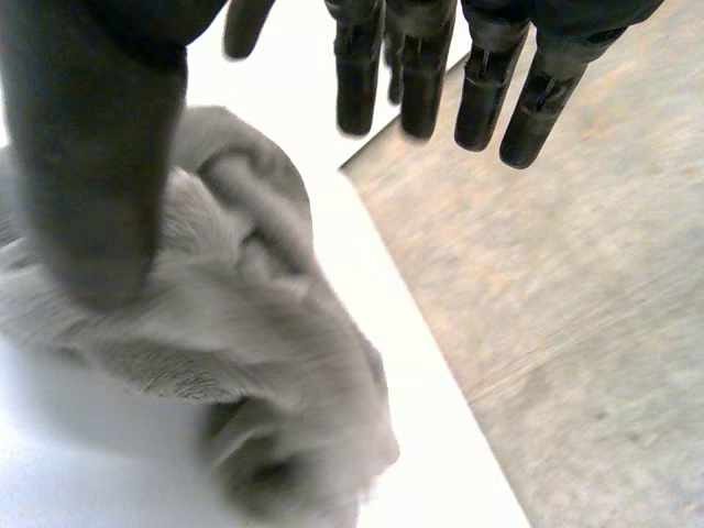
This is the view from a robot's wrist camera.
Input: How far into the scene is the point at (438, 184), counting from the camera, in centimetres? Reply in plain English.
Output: The point at (438, 184) appears at a camera distance of 81.5 centimetres.
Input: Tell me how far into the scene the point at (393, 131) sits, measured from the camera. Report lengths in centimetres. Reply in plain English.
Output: Measured from the camera, the point at (393, 131) is 93.2 centimetres away.
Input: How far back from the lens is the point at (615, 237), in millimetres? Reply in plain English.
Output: From where the picture was taken, the point at (615, 237) is about 601 millimetres away.
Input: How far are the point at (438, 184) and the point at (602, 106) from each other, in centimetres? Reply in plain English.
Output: The segment joining the point at (438, 184) and the point at (602, 106) has a length of 28.7 centimetres.
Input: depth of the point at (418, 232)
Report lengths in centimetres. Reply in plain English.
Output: In camera coordinates, the point at (418, 232) has a depth of 80.5 centimetres.
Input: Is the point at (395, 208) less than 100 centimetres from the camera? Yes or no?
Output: yes
